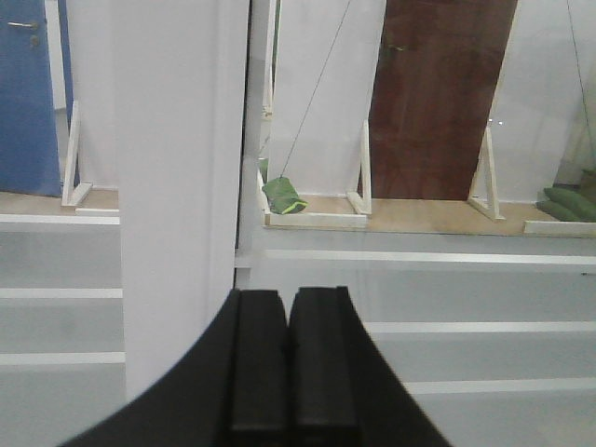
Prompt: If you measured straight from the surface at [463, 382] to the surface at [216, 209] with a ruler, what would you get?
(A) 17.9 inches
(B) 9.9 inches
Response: B

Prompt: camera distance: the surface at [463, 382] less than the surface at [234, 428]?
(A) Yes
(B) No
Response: B

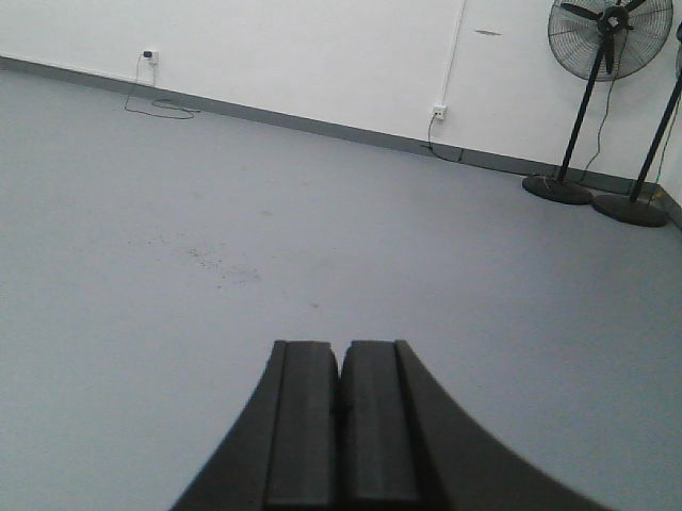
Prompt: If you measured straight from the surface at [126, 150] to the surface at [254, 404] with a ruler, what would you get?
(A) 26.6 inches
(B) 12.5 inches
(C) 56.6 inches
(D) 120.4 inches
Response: D

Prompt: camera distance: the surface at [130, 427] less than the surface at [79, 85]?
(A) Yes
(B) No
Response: A

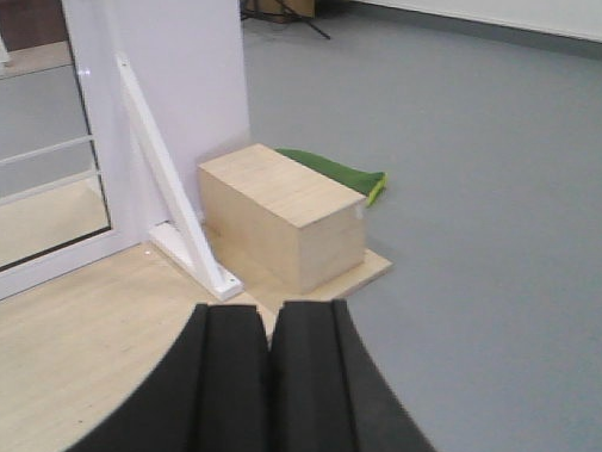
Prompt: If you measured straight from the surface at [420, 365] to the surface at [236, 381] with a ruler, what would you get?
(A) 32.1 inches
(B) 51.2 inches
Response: B

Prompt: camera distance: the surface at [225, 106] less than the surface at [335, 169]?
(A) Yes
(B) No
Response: A

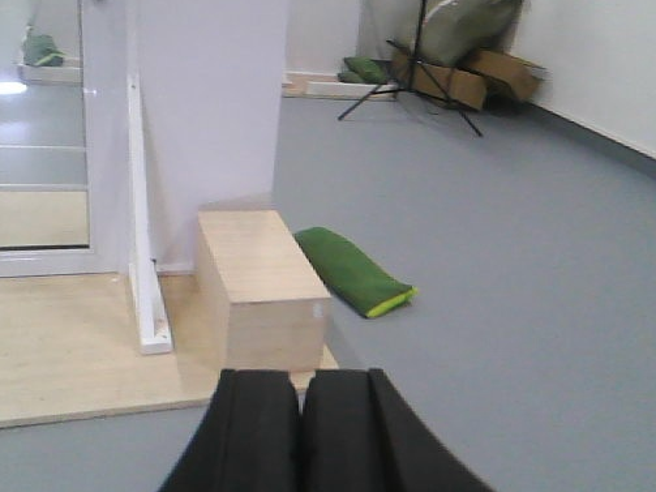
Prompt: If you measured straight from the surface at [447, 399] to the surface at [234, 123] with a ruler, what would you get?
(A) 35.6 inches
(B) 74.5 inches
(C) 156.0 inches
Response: A

